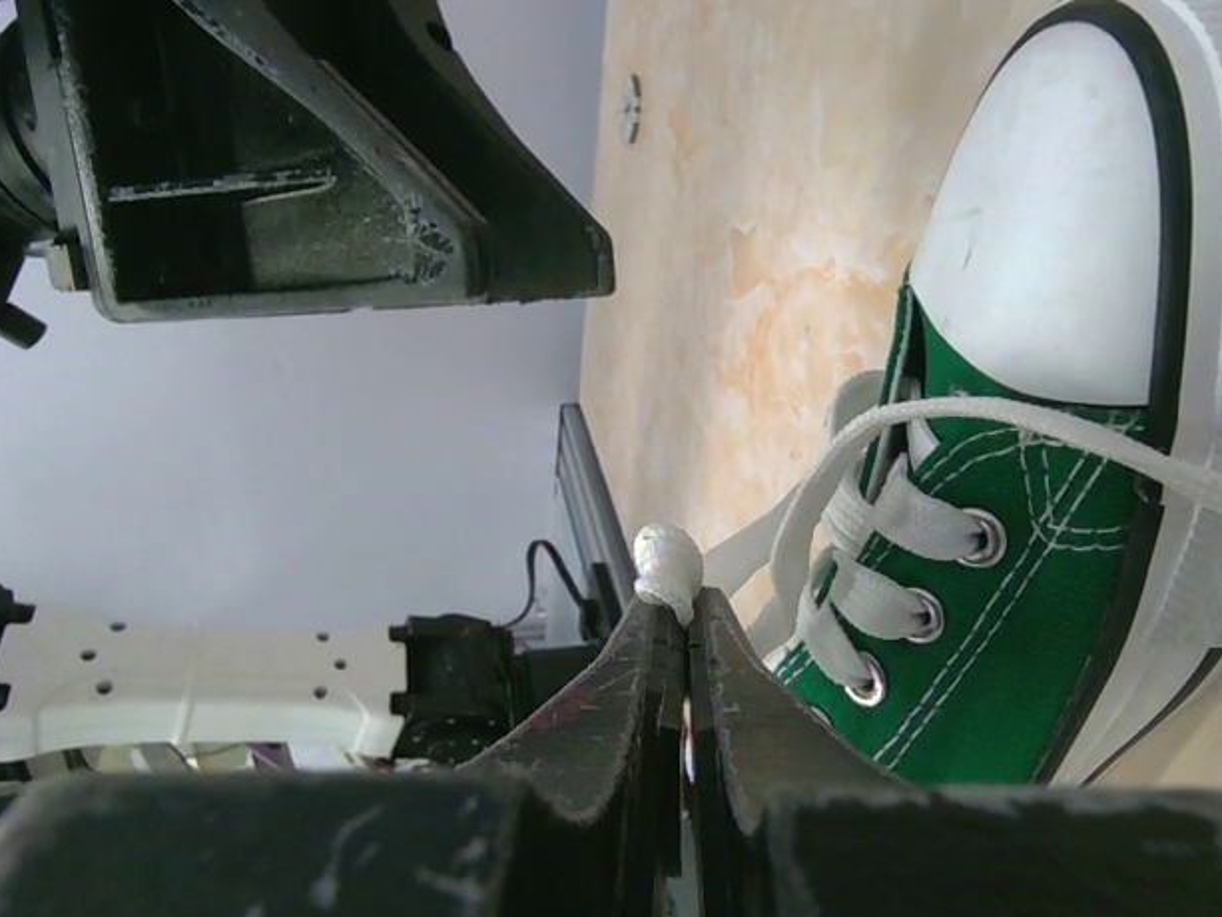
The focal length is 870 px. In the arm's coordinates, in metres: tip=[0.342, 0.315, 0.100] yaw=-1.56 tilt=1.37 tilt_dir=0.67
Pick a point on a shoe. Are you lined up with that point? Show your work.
Shoe: pixel (1069, 487)
Going straight down, the gripper lands at: (812, 598)
Offset right in the picture ≈ 0.042 m
Offset up in the picture ≈ 0.021 m
Picture right, in the arm's axes = (cos(yaw), sin(yaw)) = (cos(-1.56), sin(-1.56)) = (0.011, -1.000)
Picture up, in the arm's axes = (-sin(yaw), cos(yaw)) = (1.000, 0.011)
Move = offset right × picture right + offset up × picture up = 0.042 × (0.011, -1.000) + 0.021 × (1.000, 0.011) = (0.021, -0.042) m
Goal = tip + move = (0.342, 0.315) + (0.021, -0.042) = (0.363, 0.273) m
Distance to move = √(0.021² + (-0.042)²) = 0.047 m
Lined up (within 0.02 m)? 0.047 ≥ 0.02, so no
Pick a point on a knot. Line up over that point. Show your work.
Knot: pixel (674, 559)
Going straight down, the gripper lands at: (812, 598)
Offset right in the picture ≈ 0.014 m, after correcting for the viewing angle (in raw pixels, the point is left of the landing spot)
Offset up in the picture ≈ 0.009 m
Picture right, in the arm's axes = (cos(yaw), sin(yaw)) = (cos(-1.56), sin(-1.56)) = (0.011, -1.000)
Picture up, in the arm's axes = (-sin(yaw), cos(yaw)) = (1.000, 0.011)
Move = offset right × picture right + offset up × picture up = 0.014 × (0.011, -1.000) + 0.009 × (1.000, 0.011) = (0.009, -0.014) m
Goal = tip + move = (0.342, 0.315) + (0.009, -0.014) = (0.351, 0.301) m
Distance to move = √(0.009² + (-0.014)²) = 0.017 m
Lined up to begin with (within 0.02 m)? 0.017 < 0.02, so yes
